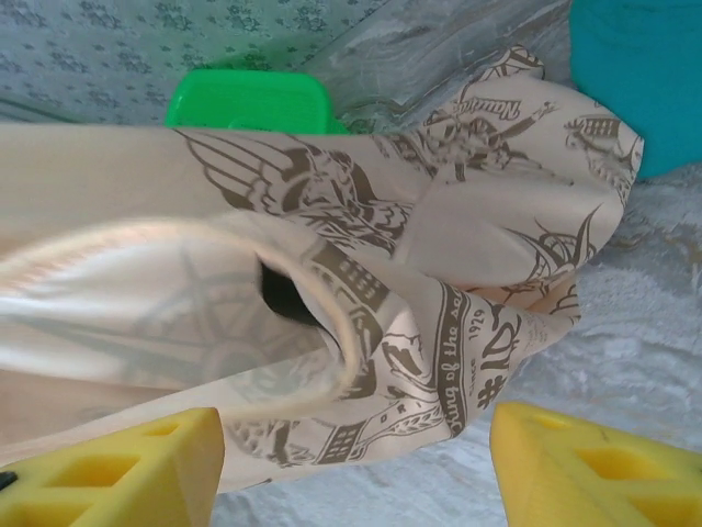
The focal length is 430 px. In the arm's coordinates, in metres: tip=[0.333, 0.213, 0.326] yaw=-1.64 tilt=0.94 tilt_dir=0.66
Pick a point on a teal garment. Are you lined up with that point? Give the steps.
Teal garment: at (637, 48)
Spot straight below the gripper: (637, 368)
Offset right in the picture ≈ 0.038 m
Offset up in the picture ≈ 0.222 m
Picture right, in the arm's axes = (cos(yaw), sin(yaw)) = (cos(-1.64), sin(-1.64)) = (-0.069, -0.998)
Picture up, in the arm's axes = (-sin(yaw), cos(yaw)) = (0.998, -0.069)
Move = offset right × picture right + offset up × picture up = 0.038 × (-0.069, -0.998) + 0.222 × (0.998, -0.069) = (0.219, -0.053) m
Target = tip + move = (0.333, 0.213) + (0.219, -0.053) = (0.552, 0.160) m
Distance to move = √(0.219² + (-0.053)²) = 0.225 m
Lined up (within 0.02 m)? 0.225 ≥ 0.02, so no
